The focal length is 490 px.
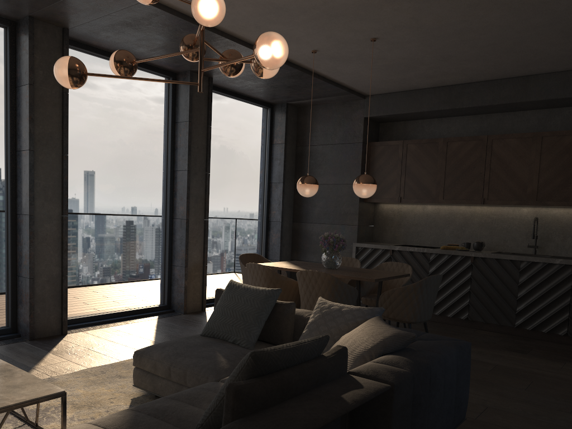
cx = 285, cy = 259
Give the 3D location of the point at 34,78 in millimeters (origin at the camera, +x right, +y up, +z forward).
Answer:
(-2338, 1684, 4583)

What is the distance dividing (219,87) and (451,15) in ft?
11.3

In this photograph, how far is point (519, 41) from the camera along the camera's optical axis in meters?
4.71

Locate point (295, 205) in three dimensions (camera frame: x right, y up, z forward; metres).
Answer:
(0.15, 0.86, 7.89)

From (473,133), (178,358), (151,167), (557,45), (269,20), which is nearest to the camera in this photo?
(178,358)

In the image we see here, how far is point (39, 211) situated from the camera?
4731 mm

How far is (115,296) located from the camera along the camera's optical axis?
5781mm

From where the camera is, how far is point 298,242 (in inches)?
310

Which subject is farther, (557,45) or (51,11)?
(557,45)

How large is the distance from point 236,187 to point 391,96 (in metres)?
2.53

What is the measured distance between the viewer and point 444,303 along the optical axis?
6.39 meters

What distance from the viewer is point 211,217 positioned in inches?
271

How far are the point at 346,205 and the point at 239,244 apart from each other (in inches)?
66.6

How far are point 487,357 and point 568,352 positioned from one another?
1.07m

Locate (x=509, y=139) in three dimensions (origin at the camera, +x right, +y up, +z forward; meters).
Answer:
(2.73, 1.46, 6.03)

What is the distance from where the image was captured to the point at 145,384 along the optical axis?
11.0 feet

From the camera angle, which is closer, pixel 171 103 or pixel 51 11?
pixel 51 11

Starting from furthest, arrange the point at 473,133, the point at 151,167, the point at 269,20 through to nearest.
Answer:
1. the point at 473,133
2. the point at 151,167
3. the point at 269,20

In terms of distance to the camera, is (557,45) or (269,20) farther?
(557,45)

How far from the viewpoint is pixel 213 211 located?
6.91 m

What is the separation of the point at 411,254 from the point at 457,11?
3.22 metres

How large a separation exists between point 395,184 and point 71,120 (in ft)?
13.8

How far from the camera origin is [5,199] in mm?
4730
